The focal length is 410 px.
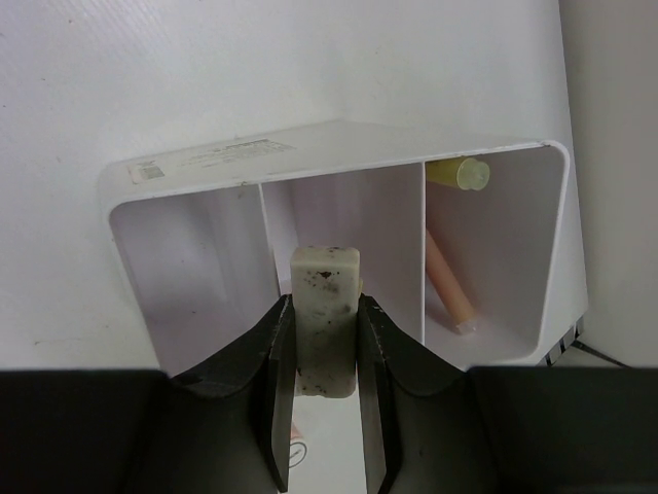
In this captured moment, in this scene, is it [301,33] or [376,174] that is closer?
[376,174]

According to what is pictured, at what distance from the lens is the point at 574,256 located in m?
0.437

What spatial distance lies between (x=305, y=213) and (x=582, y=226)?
0.356 m

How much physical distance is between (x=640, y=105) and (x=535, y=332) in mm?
252

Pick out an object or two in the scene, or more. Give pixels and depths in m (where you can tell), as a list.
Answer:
- yellow-green pen [460, 173]: 0.143 m
- beige speckled eraser [327, 293]: 0.123 m
- orange pen [449, 280]: 0.196 m
- white three-compartment container [339, 139]

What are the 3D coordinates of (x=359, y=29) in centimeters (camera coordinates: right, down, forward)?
(1.9, -12.2, 22.7)

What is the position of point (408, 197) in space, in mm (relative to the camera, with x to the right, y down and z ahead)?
(30, -17, 144)

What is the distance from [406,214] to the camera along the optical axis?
14.9 cm

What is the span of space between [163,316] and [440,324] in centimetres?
14.7

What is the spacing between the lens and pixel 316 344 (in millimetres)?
130

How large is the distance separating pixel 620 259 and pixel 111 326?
47.5 centimetres

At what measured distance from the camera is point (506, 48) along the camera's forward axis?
288mm

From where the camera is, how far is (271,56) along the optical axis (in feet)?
0.683

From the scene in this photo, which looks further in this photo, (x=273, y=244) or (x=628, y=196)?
(x=628, y=196)

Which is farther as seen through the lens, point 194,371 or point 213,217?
point 213,217

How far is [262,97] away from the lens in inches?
8.37

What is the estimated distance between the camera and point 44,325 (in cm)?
19.5

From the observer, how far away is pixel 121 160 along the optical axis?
189 millimetres
